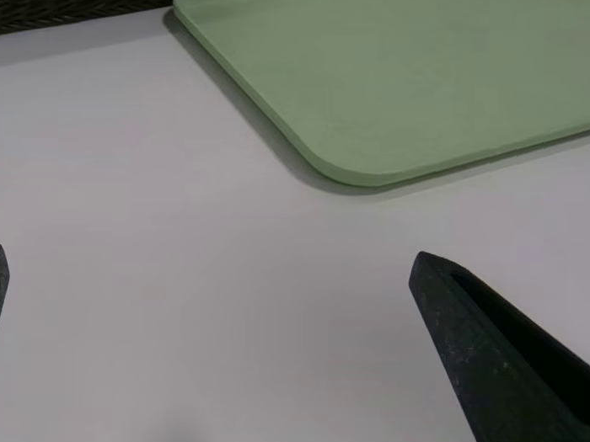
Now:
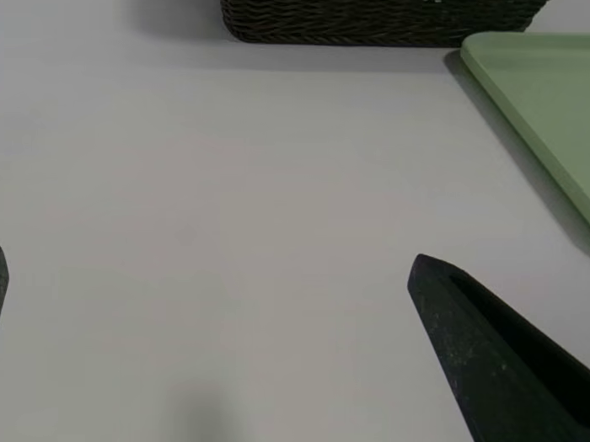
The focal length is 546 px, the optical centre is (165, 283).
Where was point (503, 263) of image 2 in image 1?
[242, 212]
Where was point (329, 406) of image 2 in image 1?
[114, 403]
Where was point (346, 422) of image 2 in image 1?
[132, 413]
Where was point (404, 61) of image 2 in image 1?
[127, 29]
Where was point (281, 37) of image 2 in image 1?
[2, 27]
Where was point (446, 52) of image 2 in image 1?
[163, 12]
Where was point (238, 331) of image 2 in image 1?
[14, 357]
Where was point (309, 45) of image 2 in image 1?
[33, 30]
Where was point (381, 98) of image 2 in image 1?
[111, 73]
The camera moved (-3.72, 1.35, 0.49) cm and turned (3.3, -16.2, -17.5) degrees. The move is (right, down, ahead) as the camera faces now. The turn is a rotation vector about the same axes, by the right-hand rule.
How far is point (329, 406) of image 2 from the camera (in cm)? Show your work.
In image 1: (114, 403)
Lens distortion: small
Corrected for the turn = (114, 403) rotated by (-3.3, 16.2, 17.5) degrees = (228, 439)
Disparity in x = 228 − 329 = -101 px
Pixels from centre = 228 − 165 = 63 px
Depth = (focal length × move right − pixels from centre × move ahead) ÷ disparity = (546 × (-3.72) − 63 × 0.49) ÷ (-101) = (-2031.12 − 30.87) ÷ (-101) = -2061.99 ÷ (-101) = 20.4 cm
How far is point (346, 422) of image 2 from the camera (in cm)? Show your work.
In image 1: (132, 413)
Lens distortion: small
Corrected for the turn = (132, 413) rotated by (-3.3, 16.2, 17.5) degrees = (242, 456)
Disparity in x = 242 − 346 = -104 px
Pixels from centre = 242 − 165 = 77 px
Depth = (focal length × move right − pixels from centre × move ahead) ÷ disparity = (546 × (-3.72) − 77 × 0.49) ÷ (-104) = (-2031.12 − 37.73) ÷ (-104) = -2068.85 ÷ (-104) = 19.9 cm
